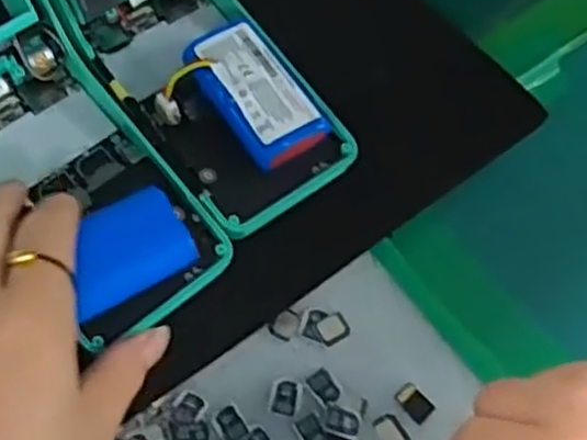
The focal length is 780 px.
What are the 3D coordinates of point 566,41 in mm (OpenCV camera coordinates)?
(139, -93, 417)

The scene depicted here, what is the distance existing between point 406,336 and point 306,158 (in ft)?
0.294

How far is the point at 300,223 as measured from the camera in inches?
13.21

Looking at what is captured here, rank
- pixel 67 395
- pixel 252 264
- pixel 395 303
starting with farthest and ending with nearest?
pixel 395 303
pixel 252 264
pixel 67 395

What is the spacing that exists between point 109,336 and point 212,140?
0.097 metres

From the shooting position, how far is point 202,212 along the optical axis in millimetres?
320

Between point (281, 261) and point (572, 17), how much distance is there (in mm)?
212

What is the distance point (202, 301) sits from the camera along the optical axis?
315mm

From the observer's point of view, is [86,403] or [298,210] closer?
[86,403]

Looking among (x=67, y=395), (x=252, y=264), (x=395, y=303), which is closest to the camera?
(x=67, y=395)

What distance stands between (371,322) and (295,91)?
10.7cm

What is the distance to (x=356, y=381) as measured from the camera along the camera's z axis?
0.342 metres

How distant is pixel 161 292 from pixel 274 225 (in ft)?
0.189

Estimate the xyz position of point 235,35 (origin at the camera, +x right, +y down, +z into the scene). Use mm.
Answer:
(-26, -82, 339)

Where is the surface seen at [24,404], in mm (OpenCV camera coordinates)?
(-81, 56, 229)

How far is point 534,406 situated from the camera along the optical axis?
28.0 centimetres

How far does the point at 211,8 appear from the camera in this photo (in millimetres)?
374

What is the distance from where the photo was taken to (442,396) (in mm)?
344

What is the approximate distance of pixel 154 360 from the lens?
29.5 cm

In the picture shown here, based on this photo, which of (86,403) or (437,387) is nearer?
(86,403)

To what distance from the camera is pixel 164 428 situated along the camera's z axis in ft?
1.053

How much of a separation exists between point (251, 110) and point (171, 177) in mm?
44
